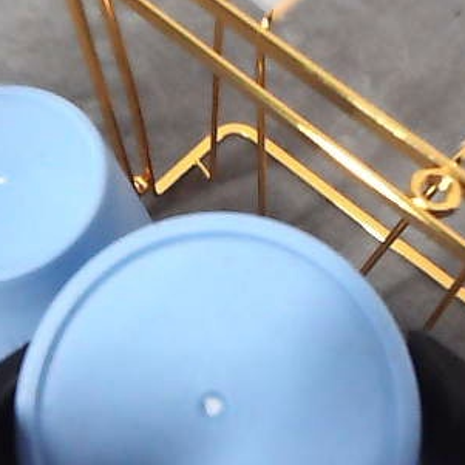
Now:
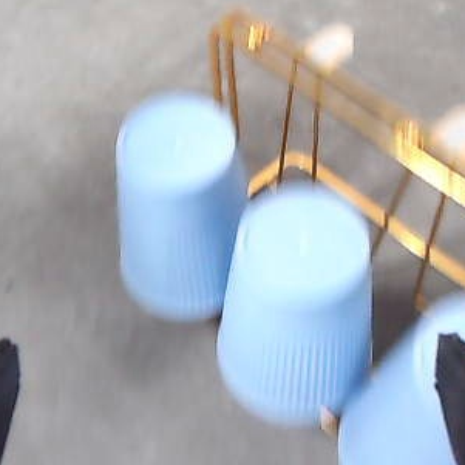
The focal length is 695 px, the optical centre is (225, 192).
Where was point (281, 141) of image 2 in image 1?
[216, 100]
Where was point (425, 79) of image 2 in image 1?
[417, 0]
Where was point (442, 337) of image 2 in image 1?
on the gripper
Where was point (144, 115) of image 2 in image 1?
out of view
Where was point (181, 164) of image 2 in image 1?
[2, 223]
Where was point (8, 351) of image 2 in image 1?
on the gripper
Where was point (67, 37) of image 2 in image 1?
out of view
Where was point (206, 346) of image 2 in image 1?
hidden
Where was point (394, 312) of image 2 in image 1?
hidden
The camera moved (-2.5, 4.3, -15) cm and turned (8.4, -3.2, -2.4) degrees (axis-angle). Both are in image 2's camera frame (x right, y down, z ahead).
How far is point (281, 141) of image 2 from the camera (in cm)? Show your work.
Match in image 1: (216, 100)
Lens distortion: small
With the camera's turn undone = (216, 100) rotated by (-8.4, 3.2, 2.4) degrees = (257, 203)
Parallax in y = 203 - 141 = 62 px
Pixels from centre = 203 - 192 = 11 px
Depth = (focal length · move down - pixels from centre · move ahead) / parallax = (695 · 4.3 - 11 · (-15)) / 62 = (2988.5 - (-165)) / 62 = 3153.5 / 62 = 50.9 cm
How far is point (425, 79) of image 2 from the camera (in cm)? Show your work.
Match in image 1: (417, 0)
Lens distortion: small
With the camera's turn undone = (417, 0) rotated by (-8.4, 3.2, 2.4) degrees = (459, 113)
Parallax in x = 459 - 425 = 34 px
Pixels from centre = 459 - 225 = 234 px
Depth = (focal length · move right - pixels from centre · move ahead) / parallax = (695 · (-2.5) - 234 · (-15)) / 34 = (-1737.5 - (-3510)) / 34 = 1772.5 / 34 = 52.1 cm
